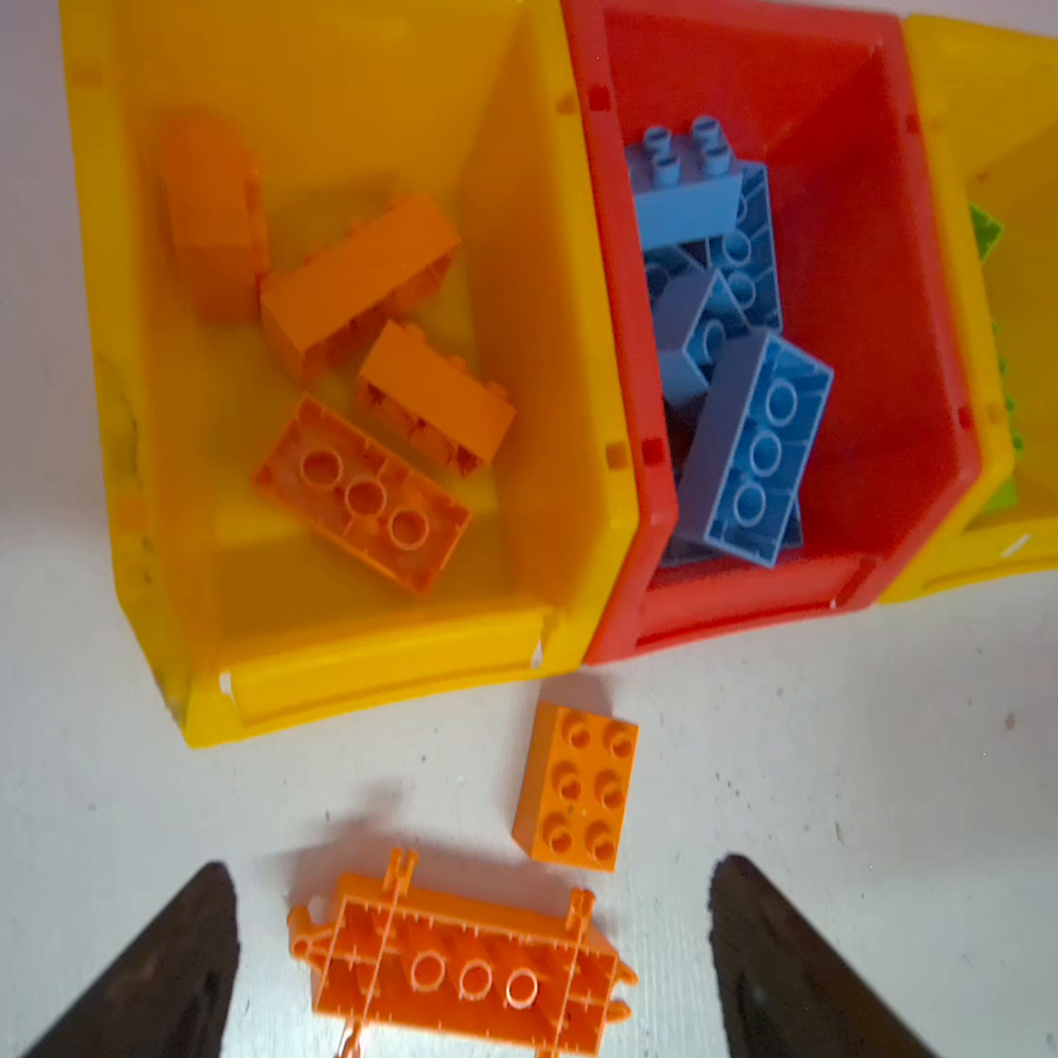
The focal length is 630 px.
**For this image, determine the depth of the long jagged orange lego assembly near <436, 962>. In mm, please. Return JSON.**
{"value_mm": 197}

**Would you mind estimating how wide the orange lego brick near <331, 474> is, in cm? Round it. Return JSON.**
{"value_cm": 3}

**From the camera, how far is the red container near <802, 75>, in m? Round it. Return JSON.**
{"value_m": 0.20}

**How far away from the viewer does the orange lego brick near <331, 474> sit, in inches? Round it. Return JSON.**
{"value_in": 8}

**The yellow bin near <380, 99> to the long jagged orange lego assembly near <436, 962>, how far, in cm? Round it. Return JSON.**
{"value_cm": 25}

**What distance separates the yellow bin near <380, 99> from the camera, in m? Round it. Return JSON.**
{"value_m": 0.19}

